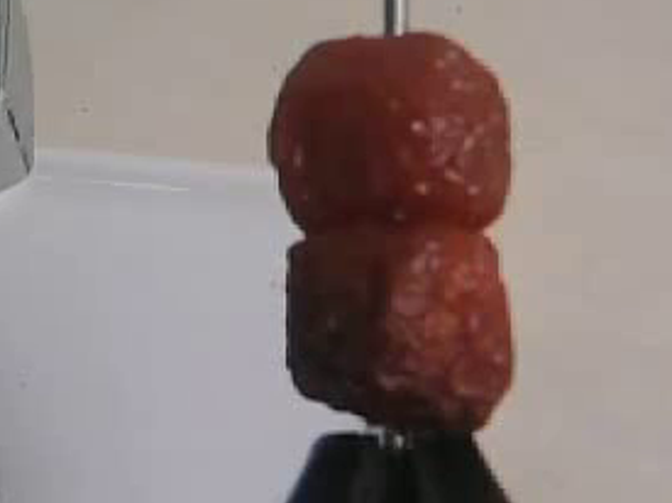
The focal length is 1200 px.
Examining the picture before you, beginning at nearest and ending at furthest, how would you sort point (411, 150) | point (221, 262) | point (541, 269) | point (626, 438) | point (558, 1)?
point (411, 150) < point (626, 438) < point (541, 269) < point (221, 262) < point (558, 1)

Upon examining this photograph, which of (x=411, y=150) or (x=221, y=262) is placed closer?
(x=411, y=150)

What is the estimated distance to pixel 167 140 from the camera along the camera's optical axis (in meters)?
0.418

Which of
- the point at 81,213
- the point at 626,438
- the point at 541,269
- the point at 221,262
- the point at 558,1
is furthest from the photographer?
the point at 558,1

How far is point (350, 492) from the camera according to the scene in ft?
0.338

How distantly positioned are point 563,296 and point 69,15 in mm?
249

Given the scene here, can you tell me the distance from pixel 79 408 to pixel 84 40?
0.180m

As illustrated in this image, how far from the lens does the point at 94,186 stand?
0.406 metres

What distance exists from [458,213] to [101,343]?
262 millimetres

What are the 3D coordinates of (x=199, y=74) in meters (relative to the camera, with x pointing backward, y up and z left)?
(-0.441, 0.065, 0.050)

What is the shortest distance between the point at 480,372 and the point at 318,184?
0.076 ft

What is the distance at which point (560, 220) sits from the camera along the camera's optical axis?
0.357m

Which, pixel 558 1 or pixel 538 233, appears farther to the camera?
pixel 558 1

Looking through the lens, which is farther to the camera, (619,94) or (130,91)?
(130,91)

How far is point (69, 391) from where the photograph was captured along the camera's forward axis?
0.349m

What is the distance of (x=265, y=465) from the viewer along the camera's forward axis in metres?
0.319

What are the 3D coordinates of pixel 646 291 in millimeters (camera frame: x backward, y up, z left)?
(-332, -11, -86)

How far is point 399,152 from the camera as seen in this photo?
0.109 metres

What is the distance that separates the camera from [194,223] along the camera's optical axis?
15.18 inches

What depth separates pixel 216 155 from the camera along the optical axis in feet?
1.335

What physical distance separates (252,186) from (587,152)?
0.107m

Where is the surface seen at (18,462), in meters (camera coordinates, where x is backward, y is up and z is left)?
(-0.336, -0.057, 0.086)

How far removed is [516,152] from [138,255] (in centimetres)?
12.4
